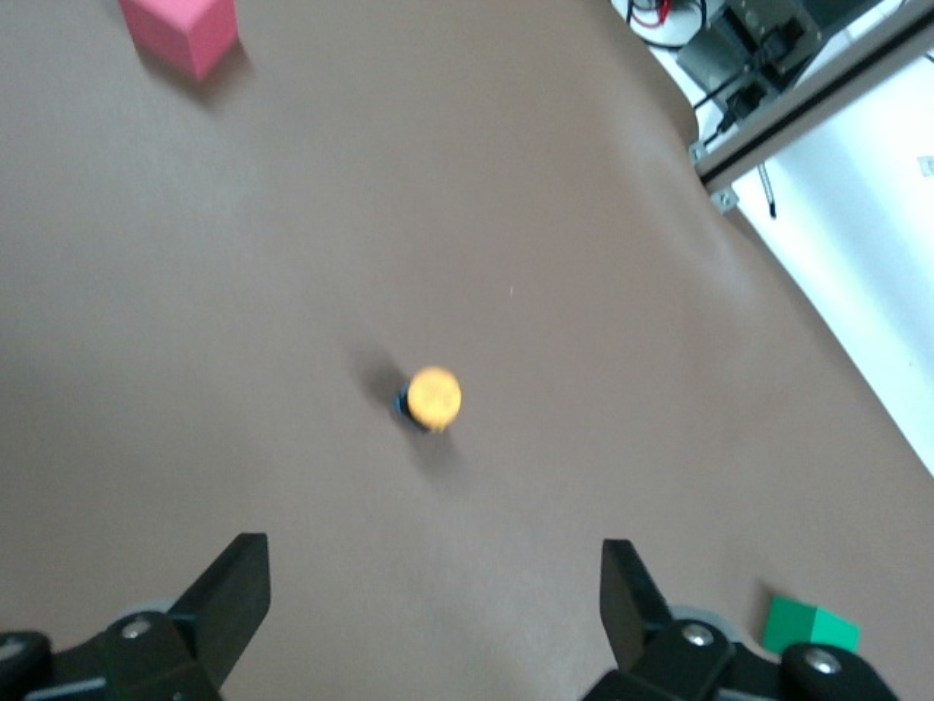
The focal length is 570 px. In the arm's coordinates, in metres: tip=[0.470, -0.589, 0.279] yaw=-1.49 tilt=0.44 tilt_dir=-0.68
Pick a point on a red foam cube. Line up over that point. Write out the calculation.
Red foam cube: pixel (190, 32)
Spot straight below the gripper: (345, 520)
Error right in the image ~ -0.130 m
Error up in the image ~ 0.357 m
Image right, in the arm's axes = (cos(yaw), sin(yaw)) = (cos(-1.49), sin(-1.49)) = (0.081, -0.997)
Image up, in the arm's axes = (-sin(yaw), cos(yaw)) = (0.997, 0.081)
Move = error right * image right + error up * image up = -0.130 * (0.081, -0.997) + 0.357 * (0.997, 0.081) = (0.345, 0.159) m
Goal = tip + move = (0.470, -0.589) + (0.345, 0.159) = (0.815, -0.430) m
Length of the move = sqrt(0.345**2 + 0.159**2) = 0.380 m
Lined up already (within 0.02 m)? 0.380 >= 0.02, so no
